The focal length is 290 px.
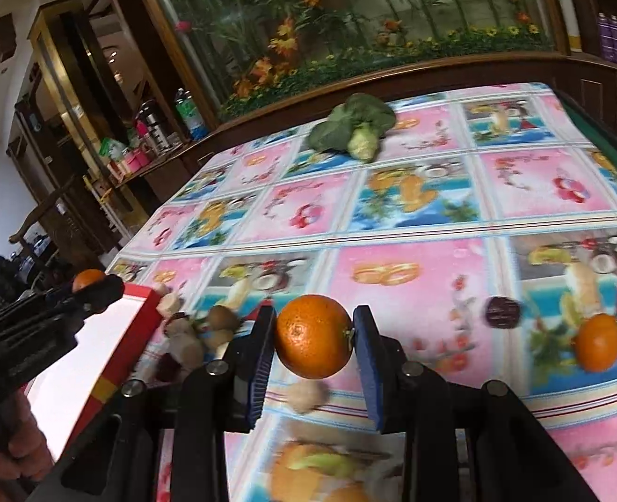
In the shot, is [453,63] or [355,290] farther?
[453,63]

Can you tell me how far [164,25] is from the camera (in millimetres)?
1015

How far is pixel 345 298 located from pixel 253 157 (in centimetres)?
42.9

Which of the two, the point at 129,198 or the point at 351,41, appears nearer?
the point at 351,41

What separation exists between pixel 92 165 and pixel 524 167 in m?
2.615

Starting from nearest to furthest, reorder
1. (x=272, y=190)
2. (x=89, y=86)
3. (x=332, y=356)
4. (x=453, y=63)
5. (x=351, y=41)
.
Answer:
(x=332, y=356)
(x=272, y=190)
(x=453, y=63)
(x=351, y=41)
(x=89, y=86)

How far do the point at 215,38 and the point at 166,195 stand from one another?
992 mm

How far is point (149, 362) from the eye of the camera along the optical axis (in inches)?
9.35

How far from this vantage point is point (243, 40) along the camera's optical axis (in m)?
1.083

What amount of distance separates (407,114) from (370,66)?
0.852 m

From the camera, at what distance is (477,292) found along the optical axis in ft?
0.550

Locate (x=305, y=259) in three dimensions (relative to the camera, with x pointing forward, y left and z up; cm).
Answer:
(26.4, 0.3, -0.7)

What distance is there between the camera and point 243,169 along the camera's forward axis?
54.3 cm

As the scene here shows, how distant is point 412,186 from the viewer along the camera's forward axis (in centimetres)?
28.7

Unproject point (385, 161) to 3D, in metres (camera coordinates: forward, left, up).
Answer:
(0.352, -0.100, 0.116)

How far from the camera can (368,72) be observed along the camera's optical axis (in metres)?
1.042

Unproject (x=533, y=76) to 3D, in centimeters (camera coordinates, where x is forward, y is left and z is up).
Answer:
(70.4, -87.9, 67.3)

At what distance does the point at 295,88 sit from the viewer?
3.868 feet

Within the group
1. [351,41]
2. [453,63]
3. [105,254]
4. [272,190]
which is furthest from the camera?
[105,254]

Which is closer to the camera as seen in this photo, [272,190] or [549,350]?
[549,350]

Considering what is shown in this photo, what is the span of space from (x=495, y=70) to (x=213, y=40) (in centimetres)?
130.8

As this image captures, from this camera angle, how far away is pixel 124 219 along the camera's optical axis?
201.5cm

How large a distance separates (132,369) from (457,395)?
0.293m
